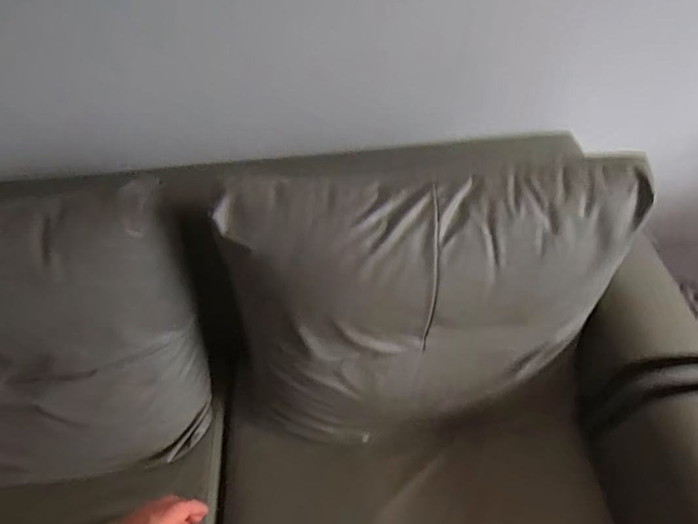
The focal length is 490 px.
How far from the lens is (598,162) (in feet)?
2.355

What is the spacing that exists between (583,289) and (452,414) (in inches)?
12.07

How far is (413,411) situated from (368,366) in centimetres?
13.1

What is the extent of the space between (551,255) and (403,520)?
20.05 inches

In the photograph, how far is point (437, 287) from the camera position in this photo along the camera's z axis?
0.733m

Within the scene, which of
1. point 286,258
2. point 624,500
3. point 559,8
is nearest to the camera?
point 286,258

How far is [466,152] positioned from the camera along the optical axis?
708mm

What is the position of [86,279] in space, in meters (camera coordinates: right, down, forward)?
(-0.391, 0.026, 0.739)

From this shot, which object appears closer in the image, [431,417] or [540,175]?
[540,175]

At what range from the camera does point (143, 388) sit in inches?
34.00

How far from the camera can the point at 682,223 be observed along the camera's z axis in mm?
1210

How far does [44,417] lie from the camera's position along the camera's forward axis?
90.1 centimetres

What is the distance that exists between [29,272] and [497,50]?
89.9 cm

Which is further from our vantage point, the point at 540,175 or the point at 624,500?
the point at 624,500

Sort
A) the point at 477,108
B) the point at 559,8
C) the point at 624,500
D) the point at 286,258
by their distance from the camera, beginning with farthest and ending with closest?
the point at 477,108 → the point at 559,8 → the point at 624,500 → the point at 286,258

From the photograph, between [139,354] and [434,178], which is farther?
[139,354]

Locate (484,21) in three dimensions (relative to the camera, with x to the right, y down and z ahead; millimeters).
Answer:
(257, -455, 936)

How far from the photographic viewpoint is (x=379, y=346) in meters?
0.802

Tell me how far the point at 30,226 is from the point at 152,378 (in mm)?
333

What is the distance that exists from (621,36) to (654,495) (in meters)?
0.807

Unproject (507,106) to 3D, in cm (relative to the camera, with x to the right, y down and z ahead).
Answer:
(33.1, -32.5, 103.5)

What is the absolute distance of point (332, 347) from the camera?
0.790 metres

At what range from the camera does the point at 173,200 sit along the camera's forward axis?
0.771 m
